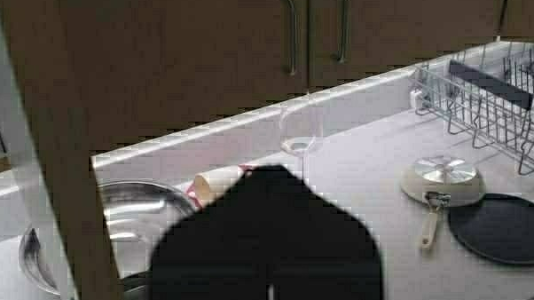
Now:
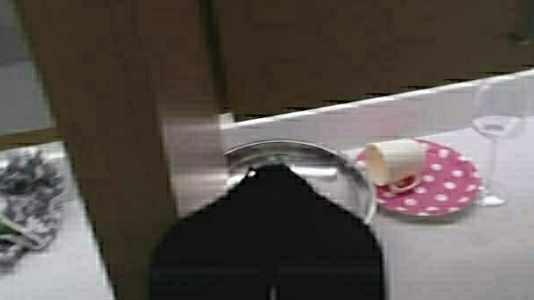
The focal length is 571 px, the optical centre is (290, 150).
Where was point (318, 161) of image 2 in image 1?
[147, 197]
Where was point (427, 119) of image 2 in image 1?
[247, 146]
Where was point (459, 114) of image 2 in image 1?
[276, 137]
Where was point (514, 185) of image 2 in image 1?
[328, 193]
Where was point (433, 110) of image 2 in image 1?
[251, 137]
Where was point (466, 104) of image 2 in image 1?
[280, 128]
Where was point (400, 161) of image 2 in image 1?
[224, 187]
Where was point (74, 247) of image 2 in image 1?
out of view
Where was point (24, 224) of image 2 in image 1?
out of view
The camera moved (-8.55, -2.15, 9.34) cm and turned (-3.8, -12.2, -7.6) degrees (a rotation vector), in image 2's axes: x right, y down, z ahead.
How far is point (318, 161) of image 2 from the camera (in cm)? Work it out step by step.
Same point in image 1: (147, 197)
Lens distortion: small
With the camera's turn undone = (147, 197) rotated by (3.8, 12.2, 7.6) degrees = (269, 147)
Disparity in x = 269 - 318 = -49 px
Pixels from centre = 269 - 290 = -21 px
Depth = (focal length × move right - pixels from centre × move ahead) / disparity = (571 × (-8.55) - (-21) × 9.34) / (-49) = (-4882.05 - (-196.14)) / (-49) = -4685.91 / (-49) = 95.6 cm
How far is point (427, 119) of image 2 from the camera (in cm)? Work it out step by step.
Same point in image 1: (247, 146)
Lens distortion: small
With the camera's turn undone = (247, 146) rotated by (3.8, 12.2, 7.6) degrees = (372, 110)
Disparity in x = 372 - 427 = -55 px
Pixels from centre = 372 - 290 = 82 px
Depth = (focal length × move right - pixels from centre × move ahead) / disparity = (571 × (-8.55) - 82 × 9.34) / (-55) = (-4882.05 - 765.88) / (-55) = -5647.93 / (-55) = 102.7 cm
